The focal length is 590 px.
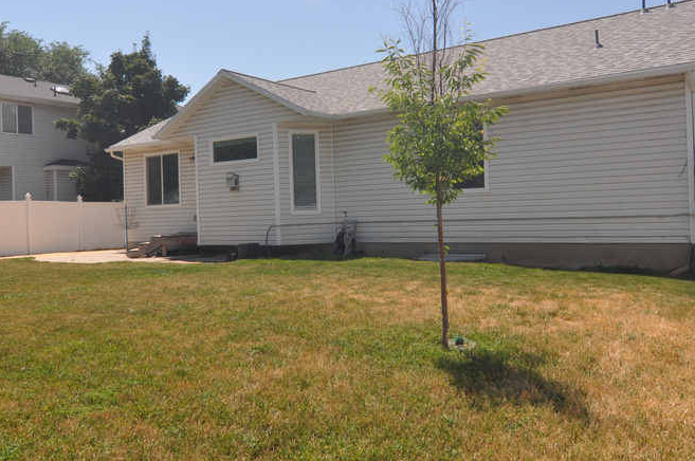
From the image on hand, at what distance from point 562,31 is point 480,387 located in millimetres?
12636

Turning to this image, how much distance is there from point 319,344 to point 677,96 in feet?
28.0

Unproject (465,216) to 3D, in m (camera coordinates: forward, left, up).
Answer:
(12.99, -2.65, 0.32)

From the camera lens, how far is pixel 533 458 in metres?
3.40

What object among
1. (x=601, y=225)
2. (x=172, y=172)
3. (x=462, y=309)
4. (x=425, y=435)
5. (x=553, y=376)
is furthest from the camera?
(x=172, y=172)

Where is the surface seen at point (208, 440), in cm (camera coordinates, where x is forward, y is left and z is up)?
(372, 85, -129)

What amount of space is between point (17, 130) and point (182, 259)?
1498 cm

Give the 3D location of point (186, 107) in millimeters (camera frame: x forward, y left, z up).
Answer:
(15029, 4058, 3135)

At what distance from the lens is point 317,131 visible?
572 inches

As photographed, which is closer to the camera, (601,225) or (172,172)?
(601,225)

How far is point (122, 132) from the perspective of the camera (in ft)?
87.3

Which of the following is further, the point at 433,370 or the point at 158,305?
the point at 158,305

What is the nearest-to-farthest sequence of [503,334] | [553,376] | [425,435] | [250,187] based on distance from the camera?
[425,435] → [553,376] → [503,334] → [250,187]

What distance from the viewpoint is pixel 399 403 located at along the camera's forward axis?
4.26 metres

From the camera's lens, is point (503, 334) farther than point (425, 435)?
Yes

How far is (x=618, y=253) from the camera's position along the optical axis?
11185mm

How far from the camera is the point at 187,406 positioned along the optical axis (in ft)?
14.0

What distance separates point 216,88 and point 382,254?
5.91 meters

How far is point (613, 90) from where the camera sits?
11.0m

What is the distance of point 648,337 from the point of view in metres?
5.85

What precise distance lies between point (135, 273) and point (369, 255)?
533cm

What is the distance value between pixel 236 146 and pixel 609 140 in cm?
869

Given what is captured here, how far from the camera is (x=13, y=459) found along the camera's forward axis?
349 centimetres
